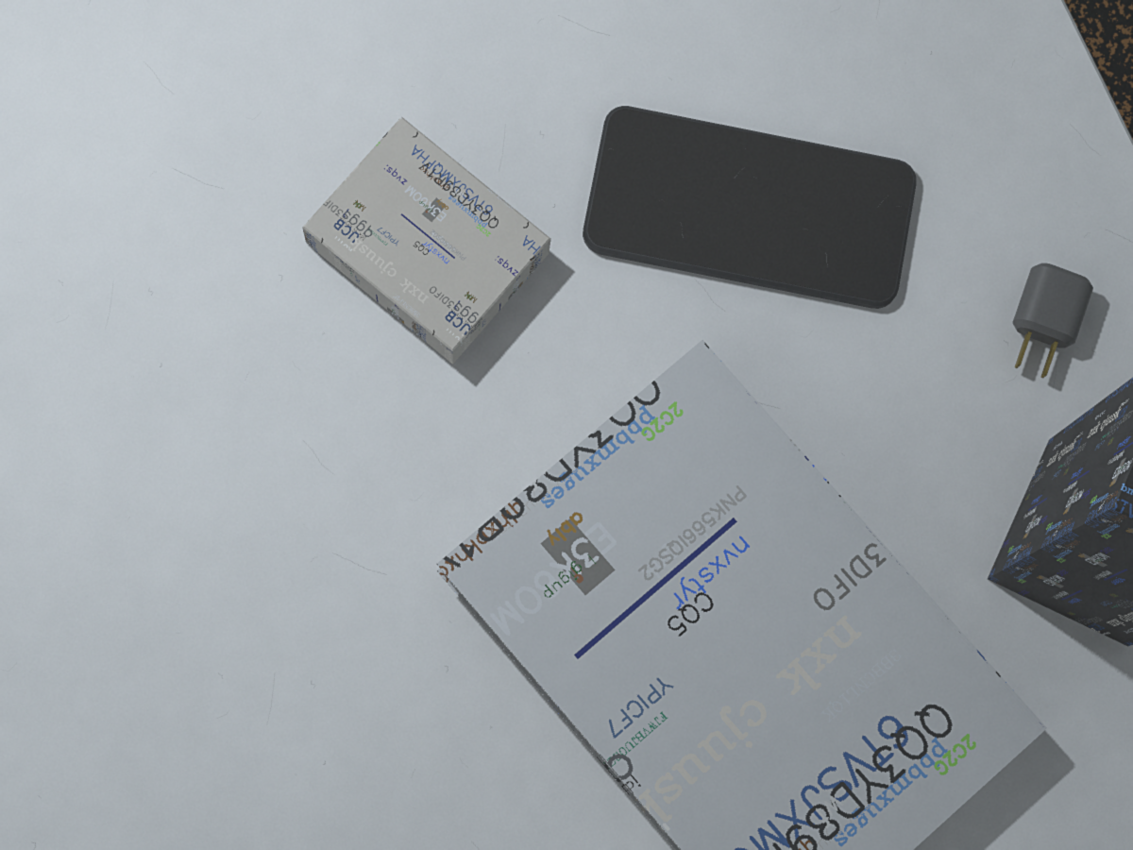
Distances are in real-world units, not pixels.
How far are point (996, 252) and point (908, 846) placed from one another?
0.277 metres

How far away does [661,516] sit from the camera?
102.9 centimetres

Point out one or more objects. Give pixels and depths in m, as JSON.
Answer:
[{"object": "charger", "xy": [1051, 309], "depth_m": 1.061}, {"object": "book", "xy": [736, 633], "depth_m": 1.020}]

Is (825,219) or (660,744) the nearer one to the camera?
(660,744)

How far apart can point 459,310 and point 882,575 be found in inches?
8.67

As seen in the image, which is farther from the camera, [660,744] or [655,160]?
[655,160]

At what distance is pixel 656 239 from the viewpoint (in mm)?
1069

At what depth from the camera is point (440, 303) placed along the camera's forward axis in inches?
40.90

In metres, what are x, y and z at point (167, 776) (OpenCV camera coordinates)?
(-0.174, 0.153, 1.021)

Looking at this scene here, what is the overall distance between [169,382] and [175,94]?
5.33 inches

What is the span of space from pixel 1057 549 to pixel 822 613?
0.397 ft

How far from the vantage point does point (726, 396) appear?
1.040 meters

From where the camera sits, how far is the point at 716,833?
1.003 metres

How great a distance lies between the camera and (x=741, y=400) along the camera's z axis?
104.0 cm

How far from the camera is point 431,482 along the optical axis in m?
1.051

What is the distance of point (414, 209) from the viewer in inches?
41.21

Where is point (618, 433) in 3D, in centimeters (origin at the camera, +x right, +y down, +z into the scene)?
(2.3, 0.4, 103.5)
